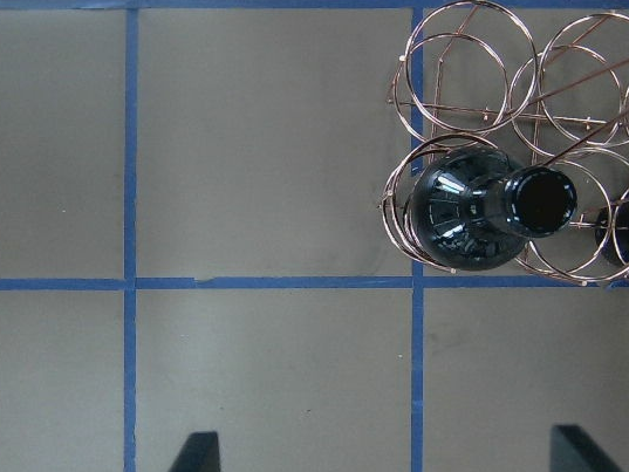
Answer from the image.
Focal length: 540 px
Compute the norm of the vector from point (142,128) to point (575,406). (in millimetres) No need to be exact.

441

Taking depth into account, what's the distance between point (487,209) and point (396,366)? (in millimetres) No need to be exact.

259

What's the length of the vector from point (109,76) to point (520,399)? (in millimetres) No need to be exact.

447

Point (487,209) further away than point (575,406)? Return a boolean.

false

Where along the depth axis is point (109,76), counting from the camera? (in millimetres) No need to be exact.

471

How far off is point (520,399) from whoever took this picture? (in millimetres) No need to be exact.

455

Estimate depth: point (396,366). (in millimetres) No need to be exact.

460

